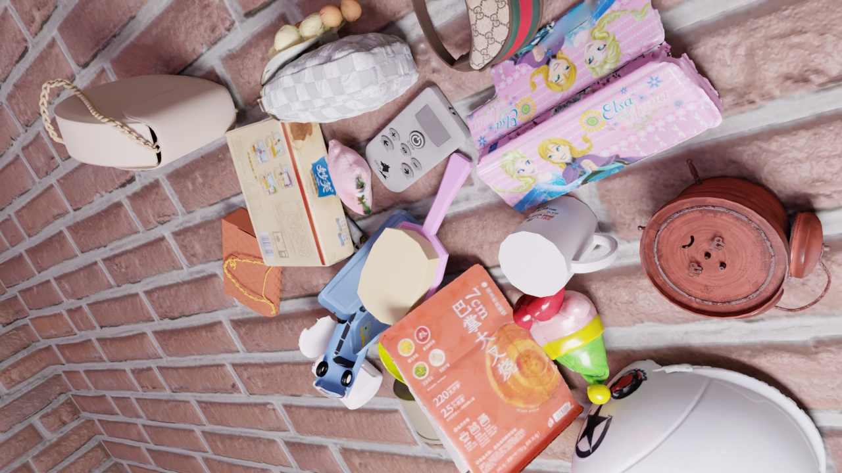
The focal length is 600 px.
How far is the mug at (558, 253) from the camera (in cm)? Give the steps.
Edges: (512, 285), (596, 216)
Real span ~ 11.2 cm
Apparent span = sqrt((596 - 512)**2 + (285 - 216)**2) = 109 px
Depth = focal length * real span / apparent span = 600 * 11.2 / 109 = 61.7 cm
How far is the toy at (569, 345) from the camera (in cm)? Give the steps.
Edges: (517, 300), (610, 397)
Real span ~ 15.3 cm
Apparent span = sqrt((610 - 517)**2 + (397 - 300)**2) = 134 px
Depth = focal length * real span / apparent span = 600 * 15.3 / 134 = 68.5 cm
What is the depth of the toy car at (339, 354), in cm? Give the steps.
Edges: (364, 311), (324, 395)
Real span ~ 14.0 cm
Apparent span = sqrt((364 - 324)**2 + (395 - 311)**2) = 93 px
Depth = focal length * real span / apparent span = 600 * 14.0 / 93 = 90.3 cm
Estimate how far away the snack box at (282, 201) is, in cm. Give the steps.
Edges: (269, 117), (311, 266)
Real span ~ 21.7 cm
Apparent span = sqrt((311 - 269)**2 + (266 - 117)**2) = 155 px
Depth = focal length * real span / apparent span = 600 * 21.7 / 155 = 84.0 cm
